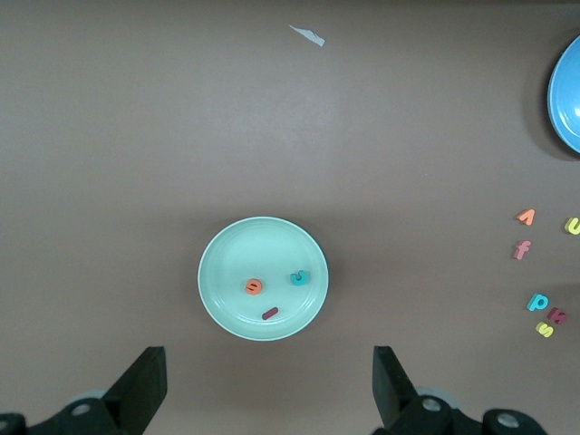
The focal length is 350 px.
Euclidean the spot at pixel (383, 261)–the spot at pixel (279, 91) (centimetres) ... 31
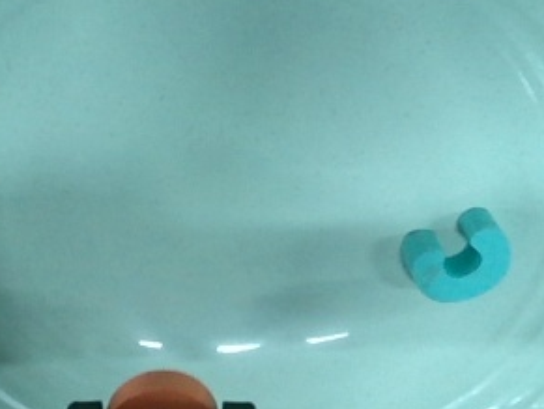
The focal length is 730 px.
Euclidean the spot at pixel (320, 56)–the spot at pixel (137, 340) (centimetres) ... 9
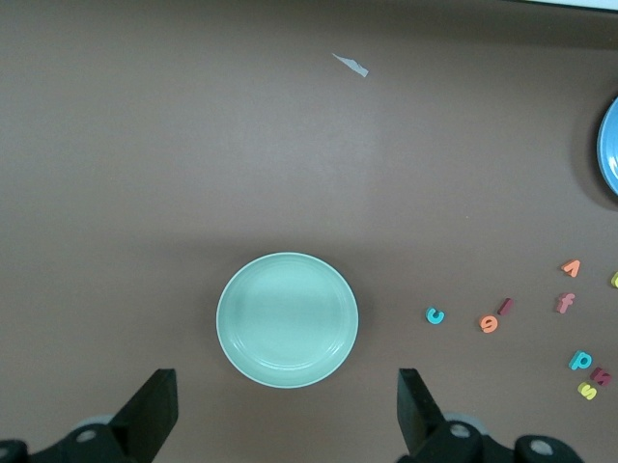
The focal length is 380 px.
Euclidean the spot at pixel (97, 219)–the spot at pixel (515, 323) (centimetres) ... 63
